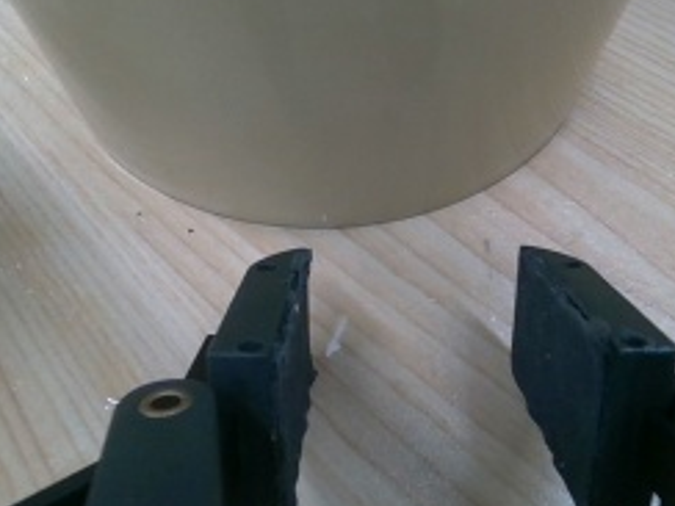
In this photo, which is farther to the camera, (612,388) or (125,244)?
(125,244)

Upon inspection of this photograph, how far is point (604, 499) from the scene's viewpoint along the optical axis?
0.070m

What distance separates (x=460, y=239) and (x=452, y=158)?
0.018 m

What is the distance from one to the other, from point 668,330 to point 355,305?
60 mm

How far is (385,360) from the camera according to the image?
0.111 metres

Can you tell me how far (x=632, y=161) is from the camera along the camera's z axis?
0.436 feet

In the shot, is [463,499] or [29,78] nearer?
[463,499]

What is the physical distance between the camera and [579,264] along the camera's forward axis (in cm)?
8.5

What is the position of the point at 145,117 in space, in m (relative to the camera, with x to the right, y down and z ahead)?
(-0.034, -0.024, 0.109)

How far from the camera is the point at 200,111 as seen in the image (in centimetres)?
10.2

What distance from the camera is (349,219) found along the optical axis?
0.408ft

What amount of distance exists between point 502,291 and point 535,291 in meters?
0.033

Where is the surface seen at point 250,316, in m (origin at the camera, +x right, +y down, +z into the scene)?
(-0.010, 0.008, 0.073)

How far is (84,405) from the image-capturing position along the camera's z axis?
0.109 meters

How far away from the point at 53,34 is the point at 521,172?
0.096 m

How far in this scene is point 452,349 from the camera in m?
0.111

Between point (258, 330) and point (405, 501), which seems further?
point (405, 501)

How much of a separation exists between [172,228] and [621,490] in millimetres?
96

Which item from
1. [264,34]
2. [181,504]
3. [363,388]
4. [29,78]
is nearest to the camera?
[181,504]

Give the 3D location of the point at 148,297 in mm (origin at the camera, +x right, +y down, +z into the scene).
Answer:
(-37, 9, 120)

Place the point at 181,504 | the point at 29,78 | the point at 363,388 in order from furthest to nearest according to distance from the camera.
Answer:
1. the point at 29,78
2. the point at 363,388
3. the point at 181,504

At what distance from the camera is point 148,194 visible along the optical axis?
5.24 inches

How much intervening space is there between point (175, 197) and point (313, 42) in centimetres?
5.7
